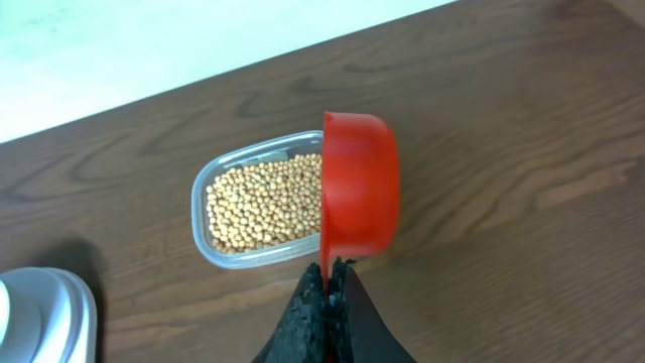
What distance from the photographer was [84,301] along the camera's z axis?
1.074 ft

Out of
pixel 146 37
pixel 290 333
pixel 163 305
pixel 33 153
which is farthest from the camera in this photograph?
pixel 33 153

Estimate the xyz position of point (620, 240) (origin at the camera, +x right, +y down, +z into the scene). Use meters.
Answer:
(0.291, 0.059, 0.313)

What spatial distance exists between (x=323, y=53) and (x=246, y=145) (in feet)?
0.64

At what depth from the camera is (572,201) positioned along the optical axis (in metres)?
0.34

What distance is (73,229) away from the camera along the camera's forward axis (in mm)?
399

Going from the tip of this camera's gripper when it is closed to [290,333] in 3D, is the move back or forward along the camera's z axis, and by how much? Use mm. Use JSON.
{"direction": "back", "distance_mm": 29}

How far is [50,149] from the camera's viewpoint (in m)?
0.47

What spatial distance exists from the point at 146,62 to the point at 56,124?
18.2cm

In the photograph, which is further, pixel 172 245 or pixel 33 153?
pixel 33 153

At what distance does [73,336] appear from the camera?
0.30 meters

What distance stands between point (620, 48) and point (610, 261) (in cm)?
31.1

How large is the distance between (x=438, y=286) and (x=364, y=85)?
11.10 inches

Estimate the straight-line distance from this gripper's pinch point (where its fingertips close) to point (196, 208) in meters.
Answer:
0.24

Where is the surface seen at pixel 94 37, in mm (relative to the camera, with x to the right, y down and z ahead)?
(-285, -180, 410)

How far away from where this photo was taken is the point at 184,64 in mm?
476

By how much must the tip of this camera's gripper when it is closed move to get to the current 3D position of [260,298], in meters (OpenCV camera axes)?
(-0.059, 0.085, 0.234)

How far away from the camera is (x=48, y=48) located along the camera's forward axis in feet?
1.33

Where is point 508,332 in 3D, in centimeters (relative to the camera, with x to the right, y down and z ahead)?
(16.8, 13.5, 28.7)

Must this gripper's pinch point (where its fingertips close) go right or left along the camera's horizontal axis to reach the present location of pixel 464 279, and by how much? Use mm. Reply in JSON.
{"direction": "right", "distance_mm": 140}

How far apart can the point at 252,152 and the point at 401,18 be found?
1.177 ft

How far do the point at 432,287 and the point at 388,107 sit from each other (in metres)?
0.23

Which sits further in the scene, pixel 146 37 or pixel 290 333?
pixel 146 37

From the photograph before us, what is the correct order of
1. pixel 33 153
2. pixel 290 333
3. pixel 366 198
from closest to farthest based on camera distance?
pixel 290 333 → pixel 366 198 → pixel 33 153

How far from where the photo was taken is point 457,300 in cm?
30.5

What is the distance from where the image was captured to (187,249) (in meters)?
0.37

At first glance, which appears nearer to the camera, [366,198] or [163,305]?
[366,198]
